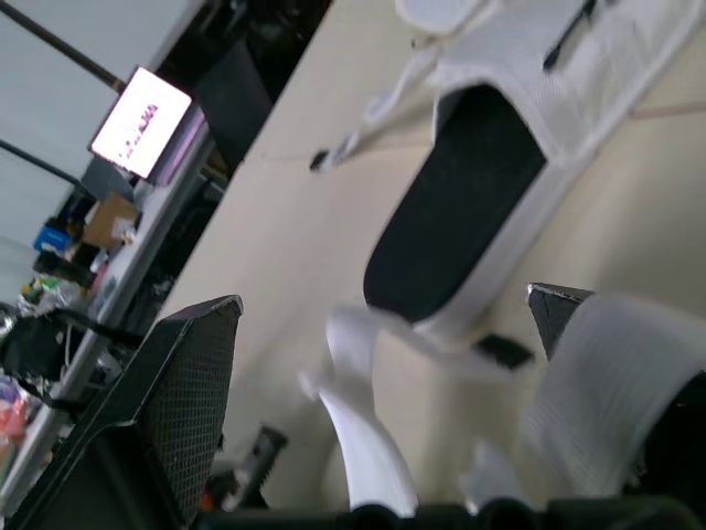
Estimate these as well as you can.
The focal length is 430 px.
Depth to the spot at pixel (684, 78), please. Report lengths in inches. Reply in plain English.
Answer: The spot at pixel (684, 78) is at a depth of 7.4 inches.
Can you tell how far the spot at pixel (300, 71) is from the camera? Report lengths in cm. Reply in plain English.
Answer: The distance from the camera to the spot at pixel (300, 71) is 66.2 centimetres.
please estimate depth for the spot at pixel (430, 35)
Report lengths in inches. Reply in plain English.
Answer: Measured from the camera, the spot at pixel (430, 35) is 11.4 inches away.
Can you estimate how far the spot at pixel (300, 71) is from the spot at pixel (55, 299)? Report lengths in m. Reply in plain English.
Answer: The spot at pixel (55, 299) and the spot at pixel (300, 71) sit about 1.176 metres from each other.
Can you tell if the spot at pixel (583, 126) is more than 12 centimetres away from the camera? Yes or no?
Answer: yes
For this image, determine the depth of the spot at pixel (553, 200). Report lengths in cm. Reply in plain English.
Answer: The z-distance from the camera to the spot at pixel (553, 200) is 20.6 centimetres.
